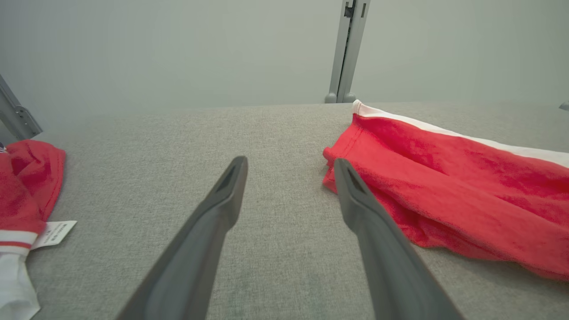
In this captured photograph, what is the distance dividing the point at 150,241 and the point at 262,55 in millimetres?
575

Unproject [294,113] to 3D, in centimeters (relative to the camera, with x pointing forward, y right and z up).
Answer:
(33.9, 1.8, 6.3)

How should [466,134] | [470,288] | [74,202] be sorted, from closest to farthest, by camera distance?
[470,288]
[74,202]
[466,134]

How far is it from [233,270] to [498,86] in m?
1.084

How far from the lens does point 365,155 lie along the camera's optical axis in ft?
0.710

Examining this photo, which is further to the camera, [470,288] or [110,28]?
[110,28]

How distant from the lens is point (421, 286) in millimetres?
51

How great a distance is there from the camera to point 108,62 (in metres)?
0.574

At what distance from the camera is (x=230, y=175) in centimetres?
9.1

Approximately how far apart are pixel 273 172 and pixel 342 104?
219mm

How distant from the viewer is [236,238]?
0.547 ft

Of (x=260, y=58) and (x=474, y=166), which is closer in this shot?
(x=474, y=166)

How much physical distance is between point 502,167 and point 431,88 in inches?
26.27

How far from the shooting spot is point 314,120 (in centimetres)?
31.9

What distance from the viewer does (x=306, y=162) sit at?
235mm

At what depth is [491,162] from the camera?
20.4cm

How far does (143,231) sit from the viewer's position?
169 mm

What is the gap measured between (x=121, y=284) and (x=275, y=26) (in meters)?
0.621

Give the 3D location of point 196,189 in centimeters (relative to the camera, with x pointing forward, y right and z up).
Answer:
(20.3, -8.1, -3.4)

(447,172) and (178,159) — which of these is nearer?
(447,172)

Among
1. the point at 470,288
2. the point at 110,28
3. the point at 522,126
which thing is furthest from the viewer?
the point at 110,28

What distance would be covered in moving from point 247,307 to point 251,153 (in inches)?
5.93

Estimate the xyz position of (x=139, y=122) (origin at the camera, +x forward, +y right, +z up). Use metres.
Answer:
(0.312, -0.209, 0.046)
